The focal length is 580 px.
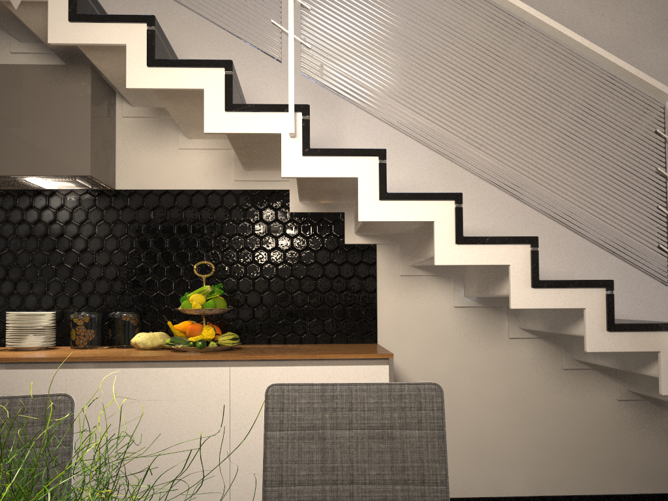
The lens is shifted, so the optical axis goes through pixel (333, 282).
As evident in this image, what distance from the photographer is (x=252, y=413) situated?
8.05 ft

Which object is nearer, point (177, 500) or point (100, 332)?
point (177, 500)

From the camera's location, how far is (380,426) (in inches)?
53.9

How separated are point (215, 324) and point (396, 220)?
4.21ft

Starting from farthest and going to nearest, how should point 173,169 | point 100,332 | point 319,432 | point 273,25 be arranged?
point 173,169, point 100,332, point 273,25, point 319,432

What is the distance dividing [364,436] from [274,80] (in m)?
2.32

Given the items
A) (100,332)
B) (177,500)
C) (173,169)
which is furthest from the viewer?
(173,169)

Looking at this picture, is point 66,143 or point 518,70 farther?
point 66,143

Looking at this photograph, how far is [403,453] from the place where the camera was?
1.35m

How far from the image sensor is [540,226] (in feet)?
10.4

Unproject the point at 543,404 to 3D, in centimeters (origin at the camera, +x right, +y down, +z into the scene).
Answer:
(113, 66, 312)

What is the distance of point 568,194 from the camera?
2198 millimetres

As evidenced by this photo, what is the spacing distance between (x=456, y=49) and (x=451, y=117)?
10.3 inches

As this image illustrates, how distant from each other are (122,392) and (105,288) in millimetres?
801

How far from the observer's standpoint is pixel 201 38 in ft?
10.2

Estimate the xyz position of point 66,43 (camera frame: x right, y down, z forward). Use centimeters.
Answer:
(-101, -91, 219)

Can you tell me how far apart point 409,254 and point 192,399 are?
1346mm

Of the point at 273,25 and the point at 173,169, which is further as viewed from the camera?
the point at 173,169

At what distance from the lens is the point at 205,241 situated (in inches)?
121

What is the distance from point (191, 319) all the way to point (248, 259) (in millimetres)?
432

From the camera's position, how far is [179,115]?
106 inches

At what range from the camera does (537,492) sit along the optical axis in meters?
3.11

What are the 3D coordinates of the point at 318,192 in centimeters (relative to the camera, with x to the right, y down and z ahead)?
(-7, -43, 278)
